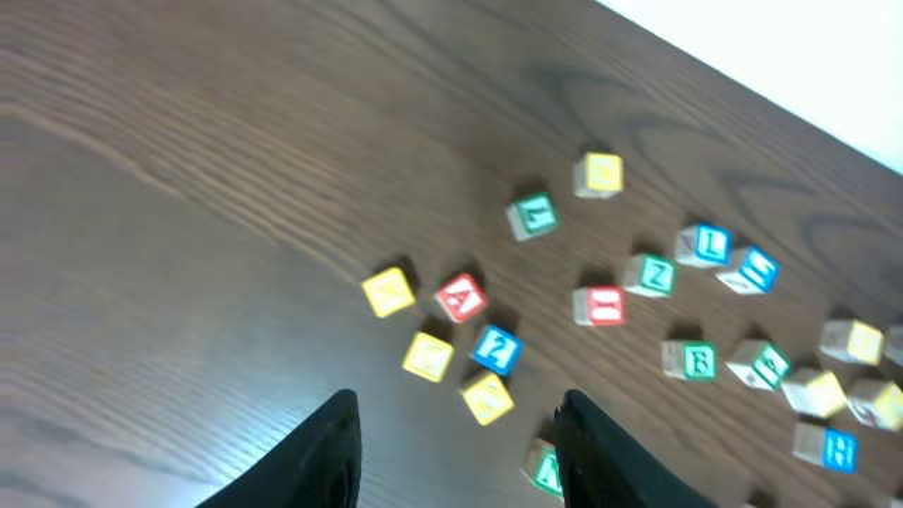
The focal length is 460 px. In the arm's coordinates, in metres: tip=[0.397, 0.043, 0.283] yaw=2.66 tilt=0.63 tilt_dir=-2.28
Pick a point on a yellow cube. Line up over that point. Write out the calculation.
Yellow cube: pixel (431, 352)
Going straight down, the gripper lands at: (394, 348)
Offset right in the image ≈ 0.026 m
Offset up in the image ≈ -0.001 m
Image right, in the arm's axes = (cos(yaw), sin(yaw)) = (cos(2.66), sin(2.66)) = (-0.886, 0.463)
Image up, in the arm's axes = (-sin(yaw), cos(yaw)) = (-0.463, -0.886)
Move = offset right · image right + offset up · image up = 0.026 · (-0.886, 0.463) + (-0.001) · (-0.463, -0.886) = (-0.023, 0.013) m
Target = tip + move = (0.397, 0.043) + (-0.023, 0.013) = (0.374, 0.056) m
Distance to move = √((-0.023)² + 0.013²) = 0.026 m
Already lined up (within 0.02 m)? 0.026 ≥ 0.02, so no
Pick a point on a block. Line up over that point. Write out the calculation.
Block: pixel (484, 392)
Going straight down, the gripper lands at: (394, 348)
Offset right in the image ≈ 0.069 m
Offset up in the image ≈ -0.032 m
Image right, in the arm's axes = (cos(yaw), sin(yaw)) = (cos(2.66), sin(2.66)) = (-0.886, 0.463)
Image up, in the arm's axes = (-sin(yaw), cos(yaw)) = (-0.463, -0.886)
Move = offset right · image right + offset up · image up = 0.069 · (-0.886, 0.463) + (-0.032) · (-0.463, -0.886) = (-0.046, 0.060) m
Target = tip + move = (0.397, 0.043) + (-0.046, 0.060) = (0.351, 0.103) m
Distance to move = √((-0.046)² + 0.060²) = 0.076 m
Already lined up (within 0.02 m)? 0.076 ≥ 0.02, so no
